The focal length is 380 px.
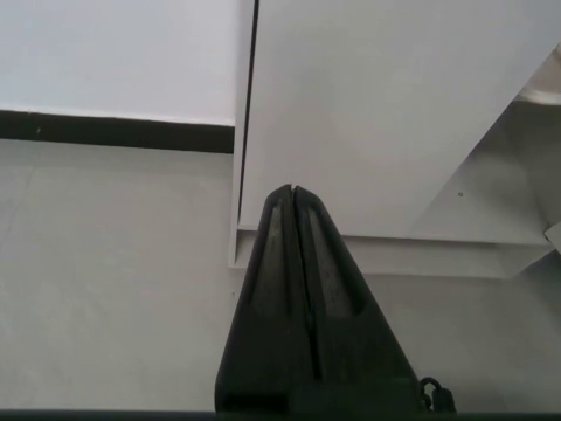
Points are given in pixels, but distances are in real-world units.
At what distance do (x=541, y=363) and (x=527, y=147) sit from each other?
33.2 cm

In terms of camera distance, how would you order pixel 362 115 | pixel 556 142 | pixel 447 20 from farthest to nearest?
pixel 556 142
pixel 362 115
pixel 447 20

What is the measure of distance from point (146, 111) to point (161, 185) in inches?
5.03

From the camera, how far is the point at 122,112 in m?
0.641

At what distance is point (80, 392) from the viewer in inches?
18.58

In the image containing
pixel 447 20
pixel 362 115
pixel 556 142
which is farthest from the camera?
pixel 556 142

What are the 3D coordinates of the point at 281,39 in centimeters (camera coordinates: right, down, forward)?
(0.0, -12.5, 28.0)

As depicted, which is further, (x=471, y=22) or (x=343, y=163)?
(x=343, y=163)

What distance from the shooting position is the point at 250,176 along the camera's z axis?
402 mm

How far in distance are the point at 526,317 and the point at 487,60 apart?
1.629ft

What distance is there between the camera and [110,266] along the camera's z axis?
0.570 meters

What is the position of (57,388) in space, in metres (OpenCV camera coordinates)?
(-0.288, 0.230, 0.470)

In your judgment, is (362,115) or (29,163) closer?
(362,115)

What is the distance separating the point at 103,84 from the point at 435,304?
0.640m

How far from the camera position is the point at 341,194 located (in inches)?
17.35

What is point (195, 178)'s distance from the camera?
678 mm

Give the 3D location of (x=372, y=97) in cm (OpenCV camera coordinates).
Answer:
(7.8, -9.6, 33.0)

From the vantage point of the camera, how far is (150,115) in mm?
649

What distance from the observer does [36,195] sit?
0.612 m

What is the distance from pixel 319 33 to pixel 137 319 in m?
0.449

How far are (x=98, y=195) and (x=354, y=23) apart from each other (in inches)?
20.32

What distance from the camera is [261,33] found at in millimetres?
274
